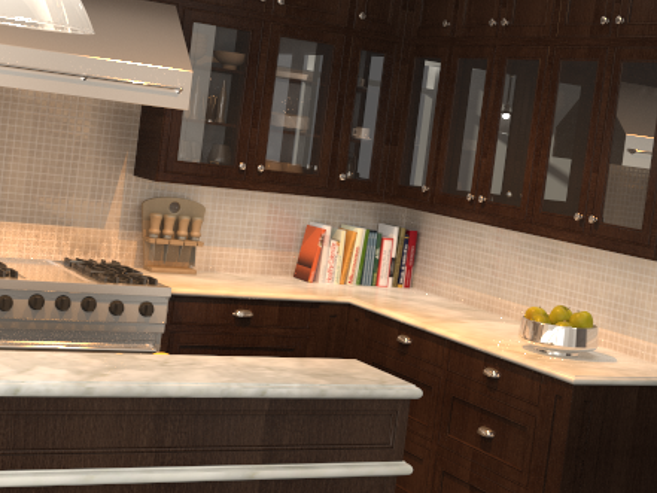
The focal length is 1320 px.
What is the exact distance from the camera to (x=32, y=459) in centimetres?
271

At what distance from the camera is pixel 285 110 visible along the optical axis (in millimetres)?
6191

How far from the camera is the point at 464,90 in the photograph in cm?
596

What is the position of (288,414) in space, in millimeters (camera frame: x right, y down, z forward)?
(-89, 378, 2981)

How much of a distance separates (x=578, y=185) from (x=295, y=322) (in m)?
1.53

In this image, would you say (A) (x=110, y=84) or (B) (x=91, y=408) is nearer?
(B) (x=91, y=408)

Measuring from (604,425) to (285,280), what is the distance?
84.4 inches

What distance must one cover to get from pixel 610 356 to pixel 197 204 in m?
2.16

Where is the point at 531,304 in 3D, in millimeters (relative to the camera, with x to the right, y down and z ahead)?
(915, 262, 5897)

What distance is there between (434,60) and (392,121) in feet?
1.35

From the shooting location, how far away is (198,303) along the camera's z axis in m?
5.78

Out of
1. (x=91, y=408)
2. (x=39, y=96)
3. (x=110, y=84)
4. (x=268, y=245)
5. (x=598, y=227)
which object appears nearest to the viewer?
(x=91, y=408)

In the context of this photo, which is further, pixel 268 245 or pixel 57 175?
pixel 268 245

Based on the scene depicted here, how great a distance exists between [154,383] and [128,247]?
3.49m

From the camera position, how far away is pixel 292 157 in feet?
20.5

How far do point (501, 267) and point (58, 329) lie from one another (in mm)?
2026

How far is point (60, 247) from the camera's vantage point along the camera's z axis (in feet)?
20.0

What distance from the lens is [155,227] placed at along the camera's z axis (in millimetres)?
6151

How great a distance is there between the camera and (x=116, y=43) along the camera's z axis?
554 cm

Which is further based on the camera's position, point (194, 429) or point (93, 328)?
point (93, 328)

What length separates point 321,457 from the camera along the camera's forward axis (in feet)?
9.92

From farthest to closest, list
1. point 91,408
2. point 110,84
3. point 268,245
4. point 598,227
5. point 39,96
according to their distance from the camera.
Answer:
point 268,245, point 39,96, point 110,84, point 598,227, point 91,408

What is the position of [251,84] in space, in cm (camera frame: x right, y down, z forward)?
(-35, -75, 608)
